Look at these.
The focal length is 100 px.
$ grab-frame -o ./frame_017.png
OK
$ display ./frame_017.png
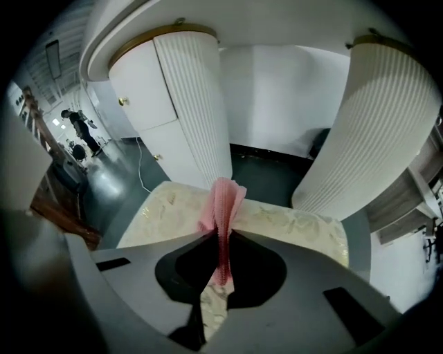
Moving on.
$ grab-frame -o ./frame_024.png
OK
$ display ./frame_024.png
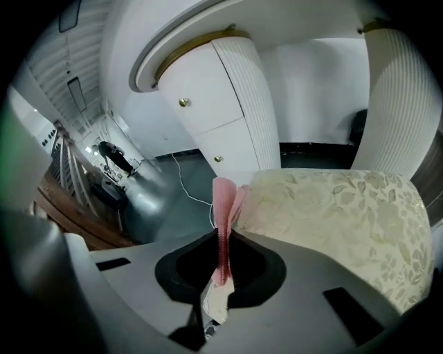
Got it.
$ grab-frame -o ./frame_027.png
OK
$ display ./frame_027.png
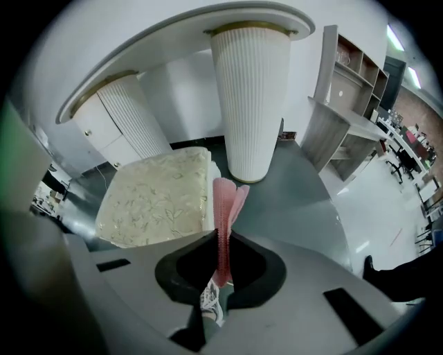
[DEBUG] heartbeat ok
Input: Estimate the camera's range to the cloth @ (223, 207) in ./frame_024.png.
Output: It's about 0.102 meters away.
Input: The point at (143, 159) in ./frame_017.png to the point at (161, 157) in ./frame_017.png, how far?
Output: approx 1.015 meters
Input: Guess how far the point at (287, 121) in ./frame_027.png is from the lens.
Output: It's roughly 0.767 meters from the lens.
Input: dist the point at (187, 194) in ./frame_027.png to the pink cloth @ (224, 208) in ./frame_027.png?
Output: 0.107 meters or so.
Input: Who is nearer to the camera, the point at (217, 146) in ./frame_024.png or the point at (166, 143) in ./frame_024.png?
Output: The point at (217, 146) in ./frame_024.png is nearer the lens.
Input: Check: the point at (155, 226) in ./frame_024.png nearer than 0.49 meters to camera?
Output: no
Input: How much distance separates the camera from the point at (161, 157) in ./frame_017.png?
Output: Close to 0.372 meters.
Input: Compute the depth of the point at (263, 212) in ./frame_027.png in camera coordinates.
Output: The camera is 0.546 meters from the point at (263, 212) in ./frame_027.png.
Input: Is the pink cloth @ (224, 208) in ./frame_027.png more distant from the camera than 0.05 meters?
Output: yes
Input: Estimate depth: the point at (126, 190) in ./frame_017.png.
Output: Somewhere near 0.810 meters.
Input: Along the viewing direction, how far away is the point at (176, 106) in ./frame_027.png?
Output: I'd say 0.689 meters.
